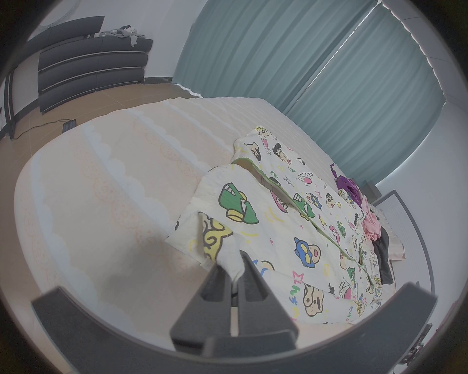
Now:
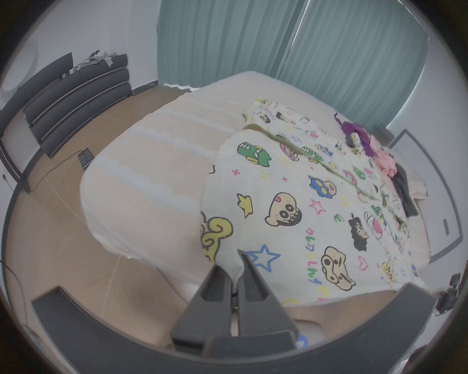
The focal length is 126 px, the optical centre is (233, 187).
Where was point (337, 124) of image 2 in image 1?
[332, 176]
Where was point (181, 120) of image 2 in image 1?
[145, 131]
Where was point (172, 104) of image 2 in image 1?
[151, 106]
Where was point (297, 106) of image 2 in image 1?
[297, 148]
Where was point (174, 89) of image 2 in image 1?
[184, 92]
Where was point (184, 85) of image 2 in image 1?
[195, 91]
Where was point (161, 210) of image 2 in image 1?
moved
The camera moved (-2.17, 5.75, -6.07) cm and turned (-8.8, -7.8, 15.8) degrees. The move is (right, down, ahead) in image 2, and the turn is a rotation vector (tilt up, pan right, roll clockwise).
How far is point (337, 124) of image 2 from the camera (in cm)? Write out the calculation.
In image 1: (332, 176)
Lens distortion: too large to triangulate
Estimated depth ~ 52.9 cm
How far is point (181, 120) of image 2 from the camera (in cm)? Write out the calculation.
In image 1: (145, 131)
Lens distortion: too large to triangulate
Estimated depth ~ 20.1 cm
